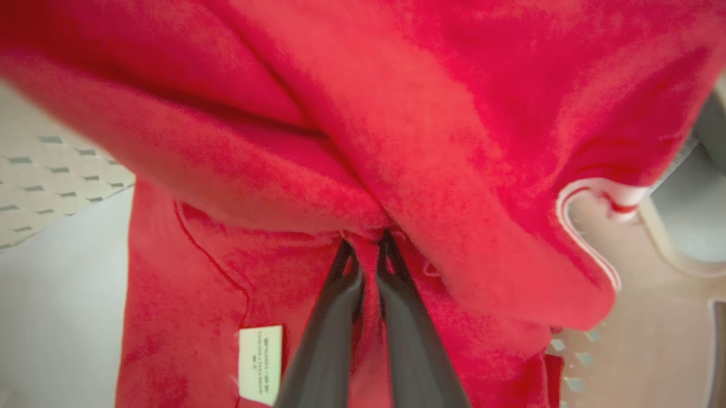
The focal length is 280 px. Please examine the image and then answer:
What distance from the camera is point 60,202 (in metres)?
0.133
